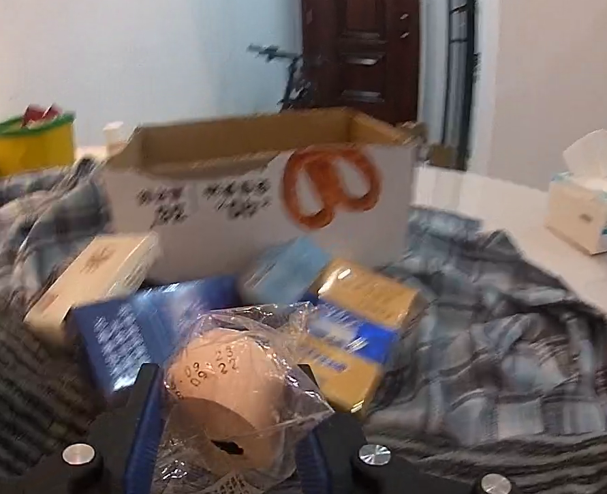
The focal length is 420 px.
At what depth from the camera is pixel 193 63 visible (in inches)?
65.50

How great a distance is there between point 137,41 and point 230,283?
1.33 meters

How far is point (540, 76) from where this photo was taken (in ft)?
4.39

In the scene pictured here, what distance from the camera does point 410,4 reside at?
3.50m

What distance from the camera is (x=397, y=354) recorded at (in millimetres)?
235

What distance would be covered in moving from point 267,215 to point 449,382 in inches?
6.13

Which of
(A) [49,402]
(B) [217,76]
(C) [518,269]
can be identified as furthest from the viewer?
(B) [217,76]

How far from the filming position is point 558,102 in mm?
1360

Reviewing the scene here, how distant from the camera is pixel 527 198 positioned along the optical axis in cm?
52.7

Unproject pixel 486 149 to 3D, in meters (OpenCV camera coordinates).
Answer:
(0.754, -0.393, 1.560)

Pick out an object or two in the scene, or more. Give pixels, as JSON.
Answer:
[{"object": "crinkly clear-wrapped beige roll", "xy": [231, 411]}]

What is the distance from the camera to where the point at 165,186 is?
257 mm

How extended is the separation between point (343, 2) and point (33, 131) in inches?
155.28

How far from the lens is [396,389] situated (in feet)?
0.71

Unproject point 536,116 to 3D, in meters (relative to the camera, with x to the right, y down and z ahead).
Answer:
(0.937, -0.506, 1.409)

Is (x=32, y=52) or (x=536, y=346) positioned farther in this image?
(x=32, y=52)

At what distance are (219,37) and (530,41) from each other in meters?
1.46

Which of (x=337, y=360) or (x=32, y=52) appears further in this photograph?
(x=32, y=52)
